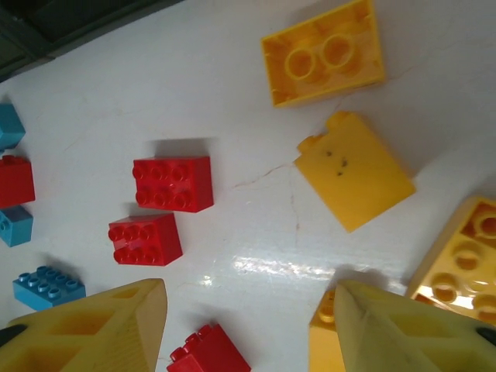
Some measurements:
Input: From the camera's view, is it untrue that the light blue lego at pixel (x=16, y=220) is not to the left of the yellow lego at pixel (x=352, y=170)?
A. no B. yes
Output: B. yes
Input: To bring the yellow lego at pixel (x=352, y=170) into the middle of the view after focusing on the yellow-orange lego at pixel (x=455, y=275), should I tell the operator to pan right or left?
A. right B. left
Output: B. left
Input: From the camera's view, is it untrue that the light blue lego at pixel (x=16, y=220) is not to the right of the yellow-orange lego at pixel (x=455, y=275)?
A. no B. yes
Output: A. no
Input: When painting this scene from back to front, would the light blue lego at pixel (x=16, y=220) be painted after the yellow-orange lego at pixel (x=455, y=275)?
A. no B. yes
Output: A. no
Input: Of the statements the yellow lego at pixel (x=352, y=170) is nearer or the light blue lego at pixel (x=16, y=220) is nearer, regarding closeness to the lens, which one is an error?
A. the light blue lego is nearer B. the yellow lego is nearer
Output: A. the light blue lego is nearer
